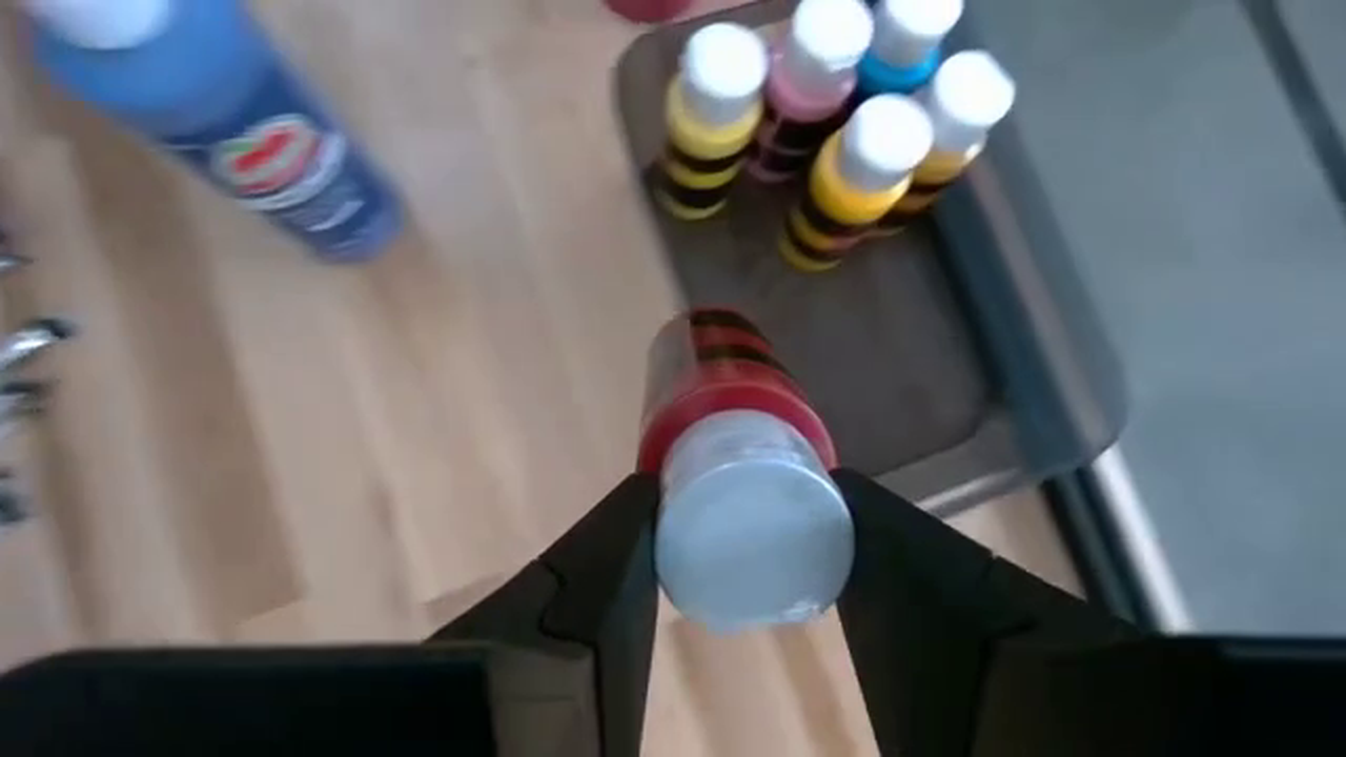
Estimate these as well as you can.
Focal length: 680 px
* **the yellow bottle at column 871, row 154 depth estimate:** 8.7 in
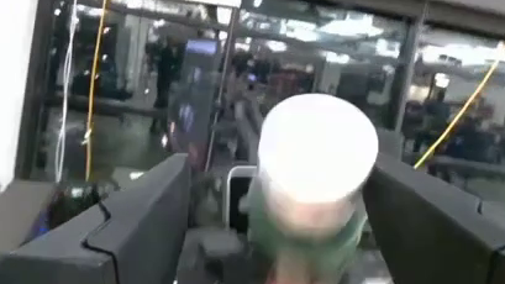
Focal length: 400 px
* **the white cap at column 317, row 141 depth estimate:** 3.8 in
